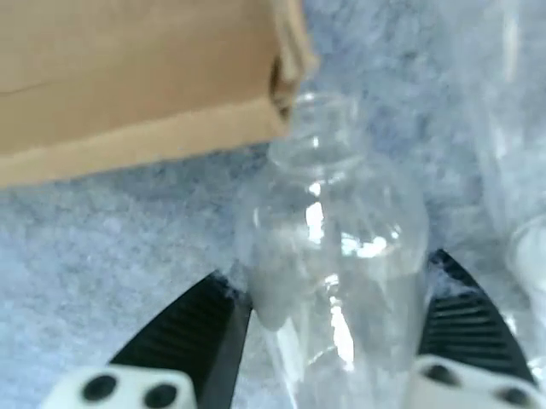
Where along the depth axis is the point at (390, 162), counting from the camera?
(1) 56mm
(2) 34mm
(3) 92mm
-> (3)
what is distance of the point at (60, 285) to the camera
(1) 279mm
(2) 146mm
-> (2)
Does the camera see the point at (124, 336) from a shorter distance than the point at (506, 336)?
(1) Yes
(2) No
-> (2)
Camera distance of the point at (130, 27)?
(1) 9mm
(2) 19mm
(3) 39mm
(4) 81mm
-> (4)
